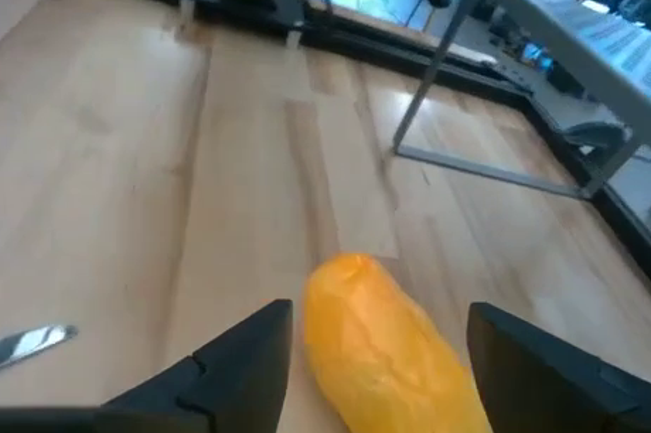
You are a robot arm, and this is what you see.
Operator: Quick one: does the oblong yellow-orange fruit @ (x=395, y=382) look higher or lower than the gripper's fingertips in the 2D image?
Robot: Lower
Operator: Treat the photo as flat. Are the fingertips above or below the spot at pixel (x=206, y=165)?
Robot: Below
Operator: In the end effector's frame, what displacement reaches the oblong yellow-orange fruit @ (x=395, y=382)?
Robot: Right: 0.9 cm / down: 5.8 cm / forward: 5.1 cm
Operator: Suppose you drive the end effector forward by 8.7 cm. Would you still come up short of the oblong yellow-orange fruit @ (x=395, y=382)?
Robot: No
